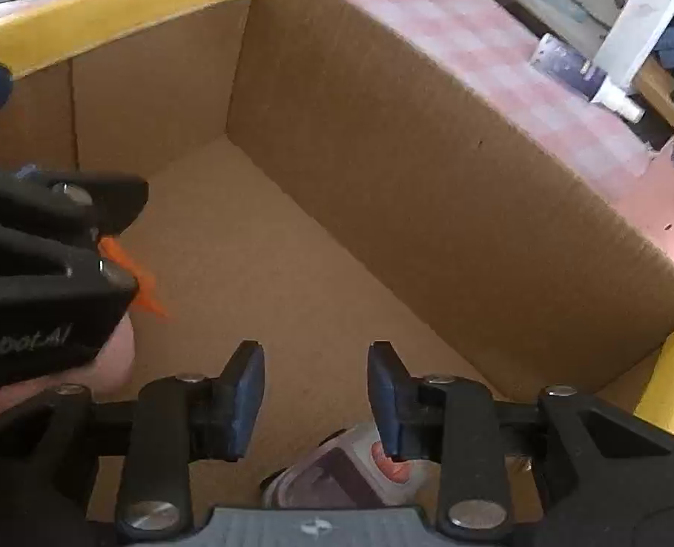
1. Which is more close to camera, the point at (35, 23) or the point at (245, 336)?
The point at (35, 23).
2. i need the depth for the point at (372, 83)
A rough figure will do.
21 cm.
3. Quick one: depth of the small packet seen at (334, 465)? A rough figure will do.
18 cm.
4. What depth does the camera see the point at (166, 227) at? A rough figure will do.
26 cm.
5. Of the point at (66, 231) and the point at (514, 390), which has the smaller depth?
The point at (66, 231).
